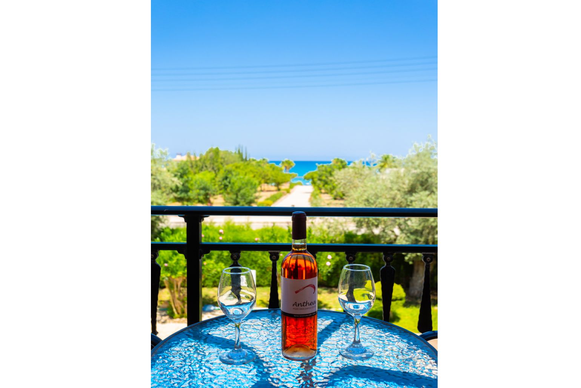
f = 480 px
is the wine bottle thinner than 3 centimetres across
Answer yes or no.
No.
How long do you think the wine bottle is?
30.5 centimetres.
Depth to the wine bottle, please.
97.4 centimetres.
